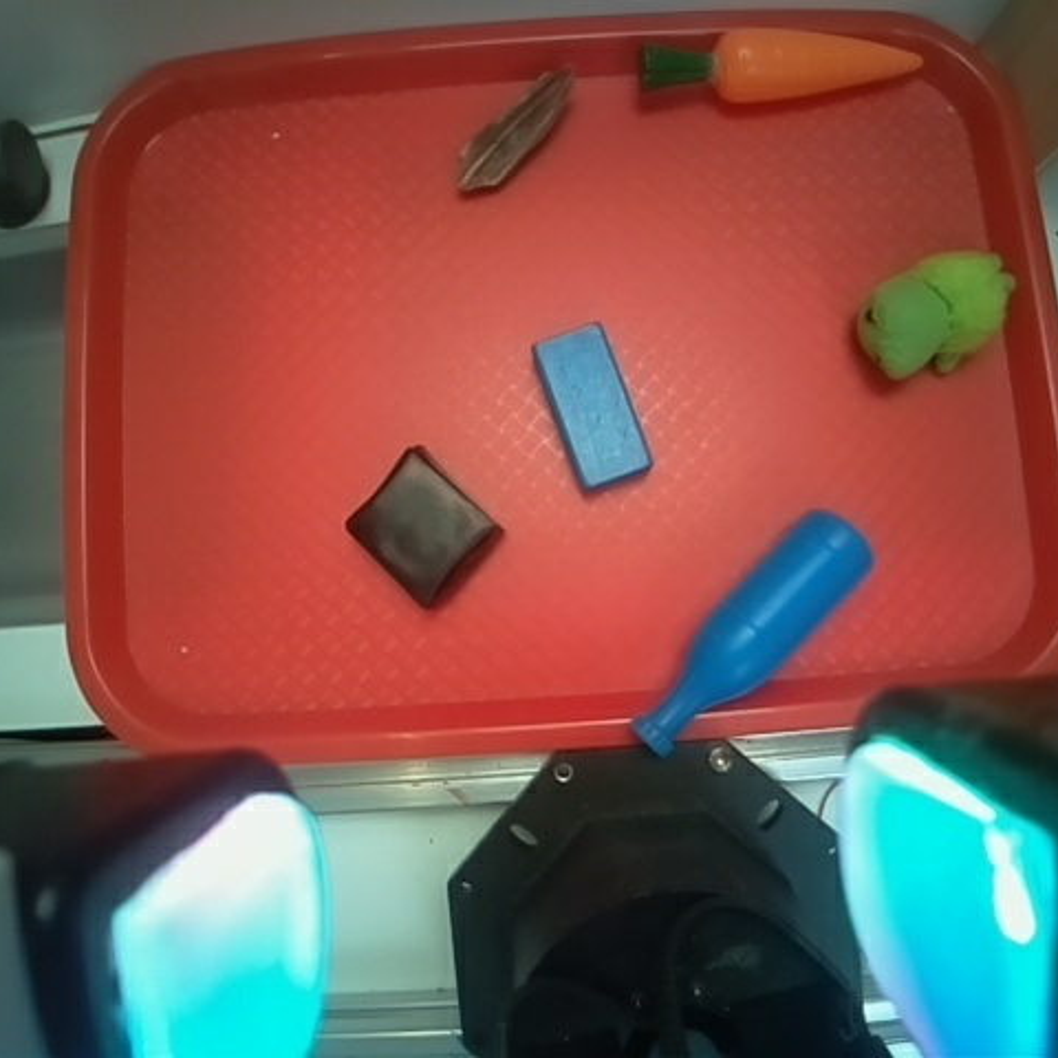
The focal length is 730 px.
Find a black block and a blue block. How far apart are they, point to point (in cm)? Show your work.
Black block: at (424, 525), depth: about 31.2 cm
Blue block: at (591, 404), depth: about 32.2 cm
Offset across the image: about 9.0 cm
Depth offset = 32.2 - 31.2 = 1.0 cm
Distance = sqrt(offset across the image^2 + depth offset^2) = sqrt(9.0^2 + 1.0^2) = 9.1 cm
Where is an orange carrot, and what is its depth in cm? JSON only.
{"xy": [801, 65], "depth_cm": 32.5}
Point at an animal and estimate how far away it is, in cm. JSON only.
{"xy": [933, 314], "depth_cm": 31.2}
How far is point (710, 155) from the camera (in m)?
0.343
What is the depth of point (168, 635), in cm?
32.2
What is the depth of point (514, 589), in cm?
32.5
